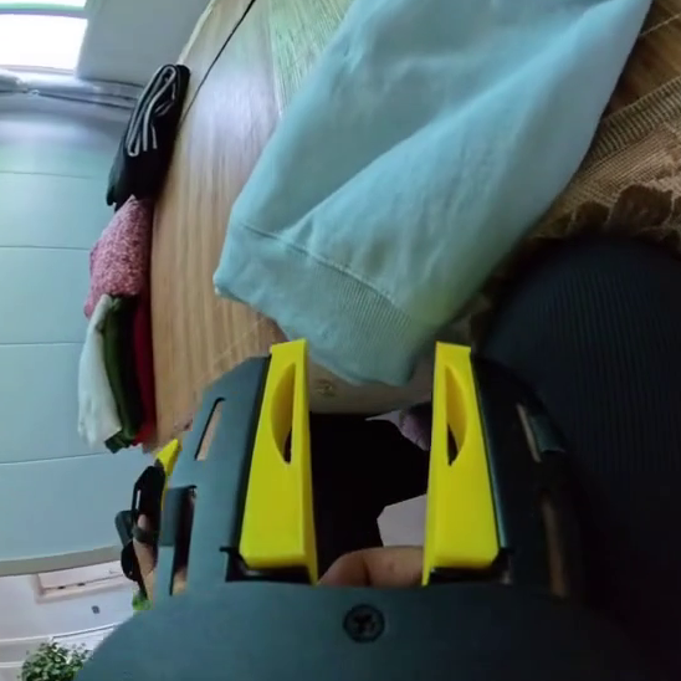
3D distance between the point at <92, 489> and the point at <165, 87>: 1906 millimetres
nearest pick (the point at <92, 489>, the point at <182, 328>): the point at <182, 328>
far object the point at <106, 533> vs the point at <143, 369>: the point at <106, 533>
